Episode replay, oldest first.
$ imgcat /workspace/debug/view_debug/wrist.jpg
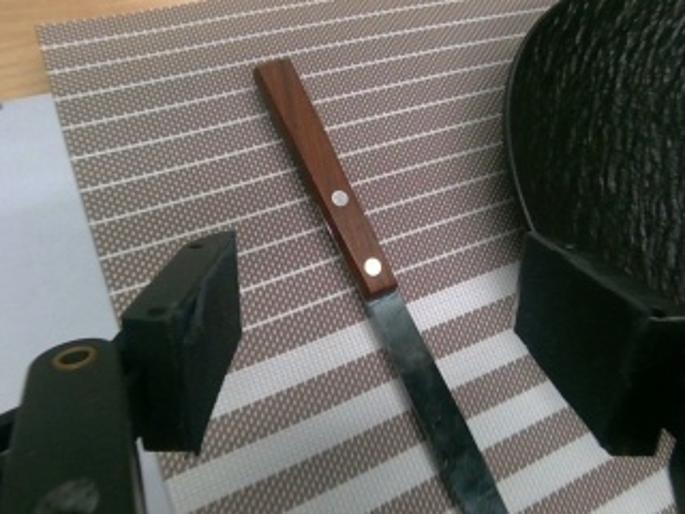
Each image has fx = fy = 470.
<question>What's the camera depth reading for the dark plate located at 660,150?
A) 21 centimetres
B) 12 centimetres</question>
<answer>A</answer>
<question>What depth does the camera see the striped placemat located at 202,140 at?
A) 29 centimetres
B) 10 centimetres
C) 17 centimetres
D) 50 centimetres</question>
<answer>C</answer>
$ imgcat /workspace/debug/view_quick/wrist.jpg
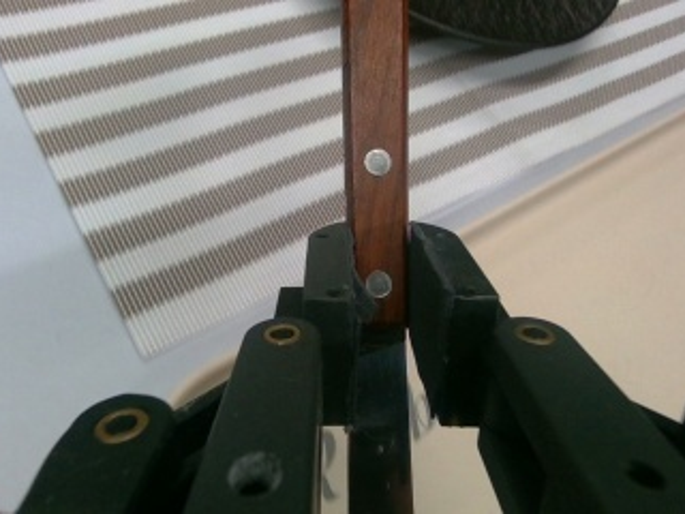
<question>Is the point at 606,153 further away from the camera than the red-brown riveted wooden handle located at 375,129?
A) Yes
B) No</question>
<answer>A</answer>
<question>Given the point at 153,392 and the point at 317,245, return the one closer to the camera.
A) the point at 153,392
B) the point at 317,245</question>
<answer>B</answer>
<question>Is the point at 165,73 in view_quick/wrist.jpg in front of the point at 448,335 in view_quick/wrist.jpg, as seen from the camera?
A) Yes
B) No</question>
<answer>B</answer>
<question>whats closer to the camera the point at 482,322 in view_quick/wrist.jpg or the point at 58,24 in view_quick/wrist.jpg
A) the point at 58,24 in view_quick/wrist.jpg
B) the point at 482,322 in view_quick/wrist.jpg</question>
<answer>B</answer>
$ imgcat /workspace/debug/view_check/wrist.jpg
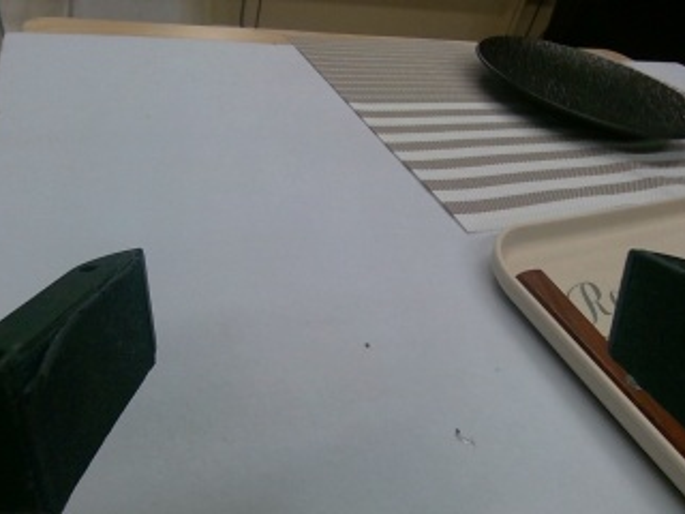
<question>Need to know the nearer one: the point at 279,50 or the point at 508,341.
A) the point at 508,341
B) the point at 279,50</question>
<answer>A</answer>
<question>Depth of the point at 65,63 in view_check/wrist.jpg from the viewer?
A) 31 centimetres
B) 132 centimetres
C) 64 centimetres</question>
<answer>A</answer>
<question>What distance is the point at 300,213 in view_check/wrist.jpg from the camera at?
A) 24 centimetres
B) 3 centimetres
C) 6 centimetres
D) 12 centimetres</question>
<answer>A</answer>
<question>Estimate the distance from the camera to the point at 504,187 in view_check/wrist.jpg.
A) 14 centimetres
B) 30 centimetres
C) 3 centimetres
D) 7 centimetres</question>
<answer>B</answer>
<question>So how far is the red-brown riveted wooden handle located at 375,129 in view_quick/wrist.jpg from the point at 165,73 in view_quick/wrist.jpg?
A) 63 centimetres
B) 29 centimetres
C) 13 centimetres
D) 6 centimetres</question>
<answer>C</answer>
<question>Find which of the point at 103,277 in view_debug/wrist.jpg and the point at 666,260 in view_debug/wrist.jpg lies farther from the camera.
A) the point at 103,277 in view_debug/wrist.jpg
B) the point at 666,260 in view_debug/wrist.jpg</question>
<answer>B</answer>
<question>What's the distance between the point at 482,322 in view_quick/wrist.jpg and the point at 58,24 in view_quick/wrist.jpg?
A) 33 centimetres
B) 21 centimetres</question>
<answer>B</answer>
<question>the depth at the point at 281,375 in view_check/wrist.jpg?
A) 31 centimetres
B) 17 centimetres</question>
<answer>B</answer>
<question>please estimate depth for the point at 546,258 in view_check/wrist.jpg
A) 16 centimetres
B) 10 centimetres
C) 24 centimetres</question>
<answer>C</answer>
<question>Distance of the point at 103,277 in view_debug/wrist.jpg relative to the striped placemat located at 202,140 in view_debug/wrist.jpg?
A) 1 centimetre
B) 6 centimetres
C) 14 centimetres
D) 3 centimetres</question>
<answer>B</answer>
